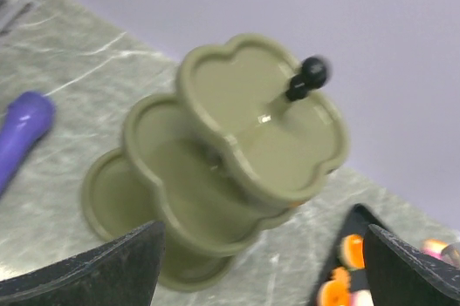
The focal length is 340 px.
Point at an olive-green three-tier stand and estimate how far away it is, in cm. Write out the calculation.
Position in the image: (185, 147)
Endpoints: (158, 94), (283, 223)
Size in the image = sqrt((283 - 158)^2 + (223 - 94)^2) = 180 px
Real size: about 22.3 cm
Distance = focal length * real size / size in the image = 340 * 22.3 / 180 = 42.1 cm
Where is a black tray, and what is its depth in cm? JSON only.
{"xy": [360, 217], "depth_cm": 77.2}
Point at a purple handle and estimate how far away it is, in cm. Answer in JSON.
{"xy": [30, 116], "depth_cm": 42.2}
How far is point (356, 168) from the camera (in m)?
0.829
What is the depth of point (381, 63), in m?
0.582
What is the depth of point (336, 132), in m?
0.407
